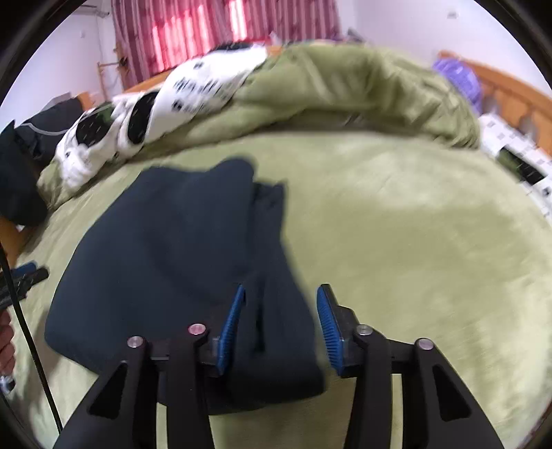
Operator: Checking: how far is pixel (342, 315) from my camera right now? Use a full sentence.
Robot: The distance between the camera and pixel (342, 315) comes out to 9 cm.
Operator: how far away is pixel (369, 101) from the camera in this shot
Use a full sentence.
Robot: The camera is separated from pixel (369, 101) by 42 cm.
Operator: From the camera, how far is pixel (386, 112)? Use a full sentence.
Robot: Pixel (386, 112) has a depth from the camera of 43 cm.
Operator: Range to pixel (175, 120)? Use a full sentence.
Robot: Pixel (175, 120) sits 43 cm from the camera.
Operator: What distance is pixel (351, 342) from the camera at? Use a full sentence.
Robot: Looking through the camera, pixel (351, 342) is about 7 cm away.
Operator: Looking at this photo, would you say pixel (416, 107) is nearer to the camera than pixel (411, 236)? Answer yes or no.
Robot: no
